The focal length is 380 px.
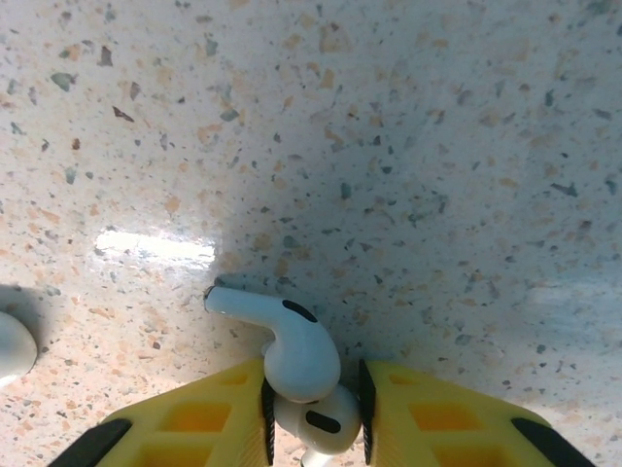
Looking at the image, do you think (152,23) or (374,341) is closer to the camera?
(152,23)

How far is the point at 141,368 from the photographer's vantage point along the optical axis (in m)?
0.096

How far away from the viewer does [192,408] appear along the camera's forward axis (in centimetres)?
7.0

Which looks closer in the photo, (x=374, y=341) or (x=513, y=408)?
(x=513, y=408)

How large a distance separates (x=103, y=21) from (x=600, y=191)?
9.6cm

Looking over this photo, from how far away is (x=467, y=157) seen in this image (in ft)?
0.232

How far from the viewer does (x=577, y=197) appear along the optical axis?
7.2 cm

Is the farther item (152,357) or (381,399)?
(152,357)

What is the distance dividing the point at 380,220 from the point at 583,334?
0.175 feet

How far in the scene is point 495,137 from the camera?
6.9 centimetres

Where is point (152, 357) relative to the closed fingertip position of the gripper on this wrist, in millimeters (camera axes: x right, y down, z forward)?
(-42, -5, 2)

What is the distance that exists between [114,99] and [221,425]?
0.064 meters

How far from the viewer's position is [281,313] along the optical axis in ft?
0.257

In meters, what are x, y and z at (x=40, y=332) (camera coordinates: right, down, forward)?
(-0.068, 0.024, 0.094)

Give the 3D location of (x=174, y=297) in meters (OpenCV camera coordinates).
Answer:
(-0.032, 0.014, 0.087)

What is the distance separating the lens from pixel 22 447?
4.38 inches

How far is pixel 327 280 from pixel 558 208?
4.8cm

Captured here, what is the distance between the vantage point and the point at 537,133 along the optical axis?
68mm

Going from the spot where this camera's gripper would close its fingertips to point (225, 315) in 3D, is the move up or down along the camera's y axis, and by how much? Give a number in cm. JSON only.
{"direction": "up", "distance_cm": 1.7}

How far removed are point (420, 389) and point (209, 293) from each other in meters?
0.048

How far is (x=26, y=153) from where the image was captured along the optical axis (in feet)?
0.251

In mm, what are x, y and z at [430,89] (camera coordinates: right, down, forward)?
(21, -26, 67)

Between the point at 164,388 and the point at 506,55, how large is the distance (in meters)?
0.106

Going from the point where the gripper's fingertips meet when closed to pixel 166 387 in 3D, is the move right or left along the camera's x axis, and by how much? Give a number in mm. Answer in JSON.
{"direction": "left", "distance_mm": 39}

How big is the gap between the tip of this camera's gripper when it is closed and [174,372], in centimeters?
3.7
